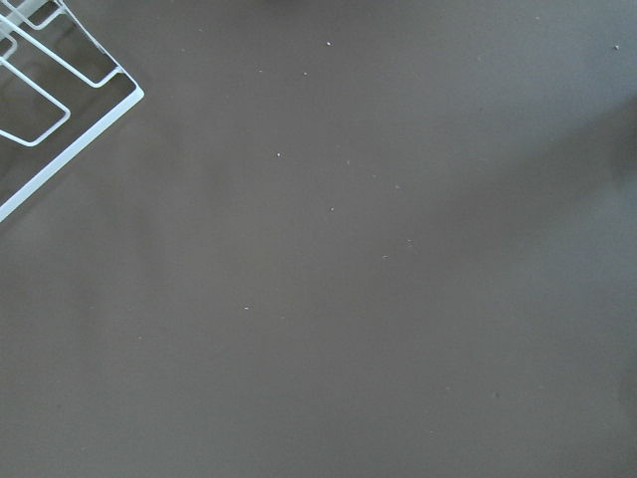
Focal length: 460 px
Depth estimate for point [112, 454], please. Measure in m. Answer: Point [112, 454] sits about 0.361 m away.
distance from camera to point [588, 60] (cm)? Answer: Looks like 41.5 cm.
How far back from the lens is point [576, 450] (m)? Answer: Looks like 0.371 m.
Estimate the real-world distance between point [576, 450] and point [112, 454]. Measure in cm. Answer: About 36.9 cm, straight-line.
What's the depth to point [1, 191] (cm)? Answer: That's 38.6 cm.
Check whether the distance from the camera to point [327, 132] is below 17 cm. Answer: No.
